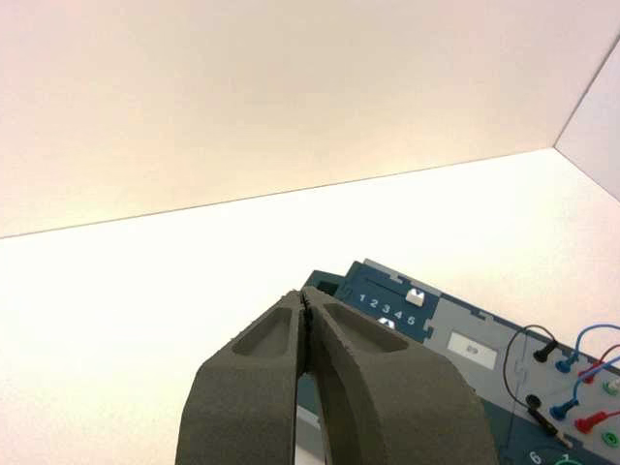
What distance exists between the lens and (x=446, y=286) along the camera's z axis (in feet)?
2.126

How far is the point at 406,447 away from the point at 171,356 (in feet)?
1.653

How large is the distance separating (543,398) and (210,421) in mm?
473

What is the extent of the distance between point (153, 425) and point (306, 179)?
461 mm

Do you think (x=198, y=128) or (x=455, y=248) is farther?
(x=455, y=248)

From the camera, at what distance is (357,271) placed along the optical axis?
0.533 m

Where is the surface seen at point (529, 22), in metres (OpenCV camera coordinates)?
(0.341, -0.329, 0.684)

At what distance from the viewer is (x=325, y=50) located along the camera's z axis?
59.2cm

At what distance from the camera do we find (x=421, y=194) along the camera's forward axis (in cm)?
79.1

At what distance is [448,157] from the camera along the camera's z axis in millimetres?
842

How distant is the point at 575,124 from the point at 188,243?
0.794 m

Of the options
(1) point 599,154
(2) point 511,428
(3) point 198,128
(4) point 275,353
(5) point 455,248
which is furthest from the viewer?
(1) point 599,154

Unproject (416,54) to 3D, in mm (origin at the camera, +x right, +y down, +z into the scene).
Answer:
(159, -269, 649)

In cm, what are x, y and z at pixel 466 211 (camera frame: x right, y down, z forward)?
(27.5, -3.7, 76.9)

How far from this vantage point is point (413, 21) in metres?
0.608

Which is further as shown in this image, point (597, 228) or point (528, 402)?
point (597, 228)

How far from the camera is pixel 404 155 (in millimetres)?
796

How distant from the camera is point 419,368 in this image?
82 mm

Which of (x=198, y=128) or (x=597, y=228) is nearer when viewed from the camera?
(x=198, y=128)

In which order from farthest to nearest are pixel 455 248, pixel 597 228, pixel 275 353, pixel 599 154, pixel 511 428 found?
pixel 599 154 > pixel 597 228 > pixel 455 248 > pixel 511 428 > pixel 275 353

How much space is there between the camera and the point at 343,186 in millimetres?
783

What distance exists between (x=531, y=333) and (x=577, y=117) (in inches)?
23.06

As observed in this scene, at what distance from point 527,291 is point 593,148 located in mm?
392
